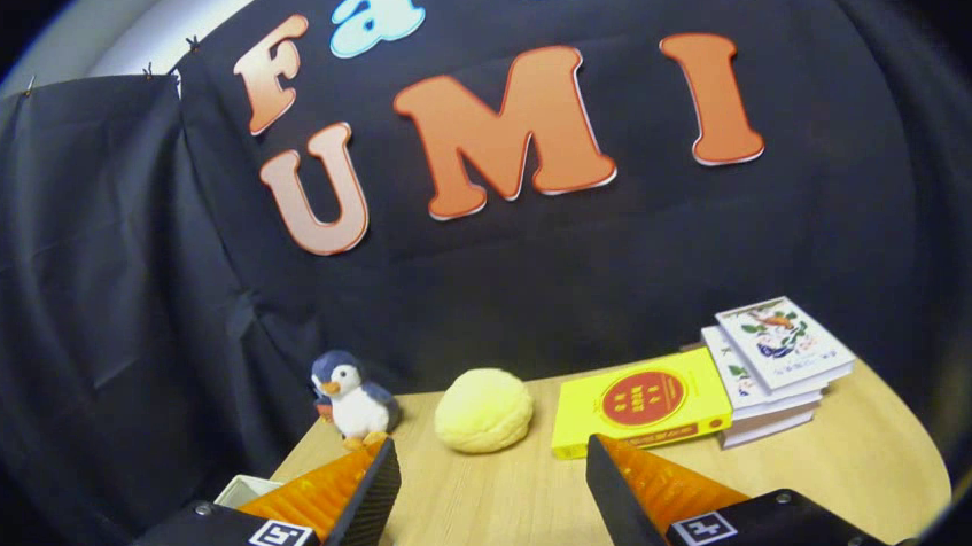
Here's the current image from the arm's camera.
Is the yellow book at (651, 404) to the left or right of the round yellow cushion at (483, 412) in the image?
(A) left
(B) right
(B) right

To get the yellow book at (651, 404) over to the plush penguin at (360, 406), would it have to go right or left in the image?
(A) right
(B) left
(B) left

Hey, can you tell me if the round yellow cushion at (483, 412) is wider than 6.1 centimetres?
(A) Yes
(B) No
(A) Yes

